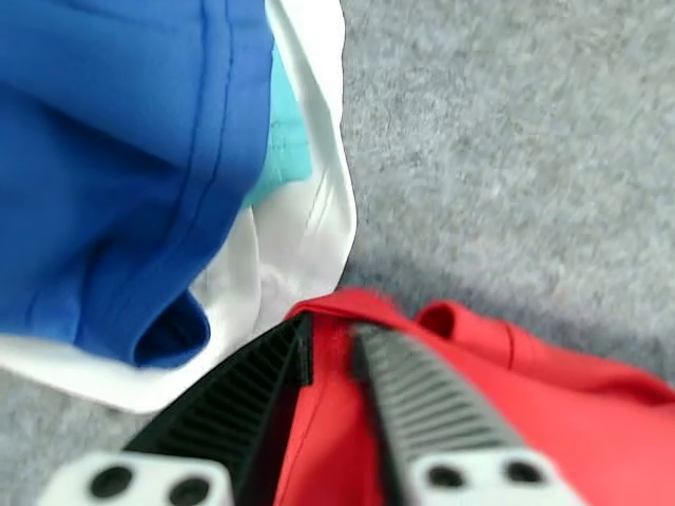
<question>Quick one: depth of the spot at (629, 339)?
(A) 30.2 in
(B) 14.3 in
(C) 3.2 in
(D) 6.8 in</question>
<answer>(D) 6.8 in</answer>
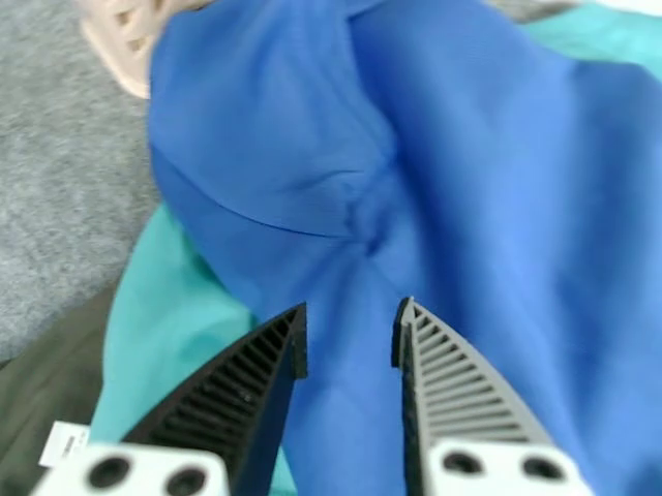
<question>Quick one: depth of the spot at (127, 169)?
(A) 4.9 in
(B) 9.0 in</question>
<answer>(B) 9.0 in</answer>
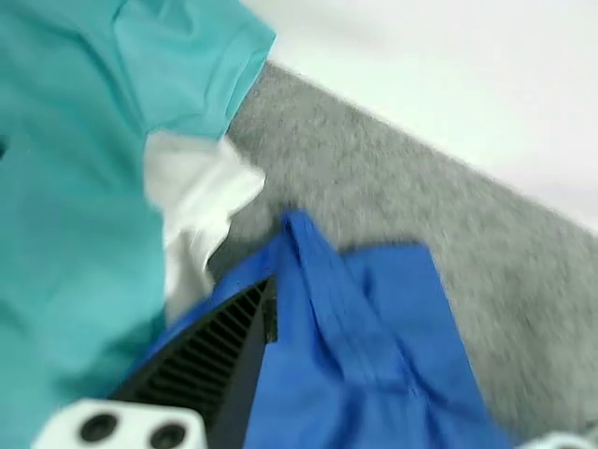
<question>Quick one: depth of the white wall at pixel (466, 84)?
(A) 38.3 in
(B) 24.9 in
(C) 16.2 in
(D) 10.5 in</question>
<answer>(D) 10.5 in</answer>
